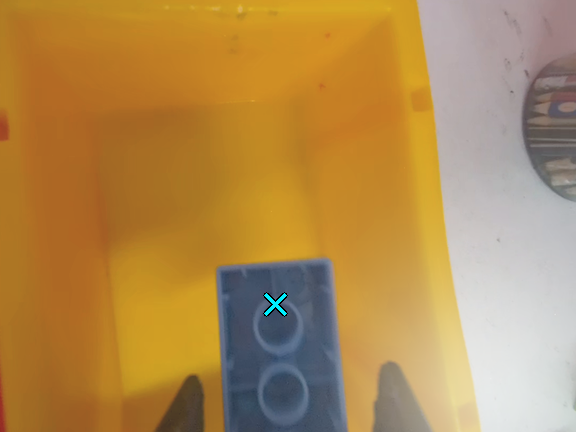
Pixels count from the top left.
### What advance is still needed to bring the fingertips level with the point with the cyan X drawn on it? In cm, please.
Depth-wise, along the approach, the point with the cyan X drawn on it lies in front of the fingers by 1.1 cm.

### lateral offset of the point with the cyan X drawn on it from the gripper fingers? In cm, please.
The side offset from the fingertips to the point with the cyan X drawn on it works out to 0.6 cm right.

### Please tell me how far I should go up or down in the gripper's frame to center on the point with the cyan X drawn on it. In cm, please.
Seen from the wrist camera, the point with the cyan X drawn on it sits off the gripper axis vertically, at 2.2 cm up.

